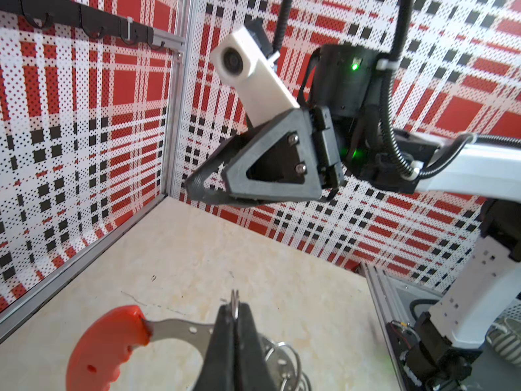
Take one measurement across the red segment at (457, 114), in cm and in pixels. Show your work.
Actual size: about 6.7 cm
Edge pixels: (446, 107), (470, 122)
Apparent size = sqrt((470 - 446)^2 + (122 - 107)^2) = 28 px
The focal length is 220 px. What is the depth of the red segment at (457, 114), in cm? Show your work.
Distance = focal length * actual size / apparent size = 220 * 6.7 / 28 = 52.6 cm
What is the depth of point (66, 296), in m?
0.438
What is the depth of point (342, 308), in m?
0.583
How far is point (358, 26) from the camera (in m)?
0.526
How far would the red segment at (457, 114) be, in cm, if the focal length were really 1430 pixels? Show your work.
Distance = focal length * actual size / apparent size = 1430 * 6.7 / 28 = 342.2 cm
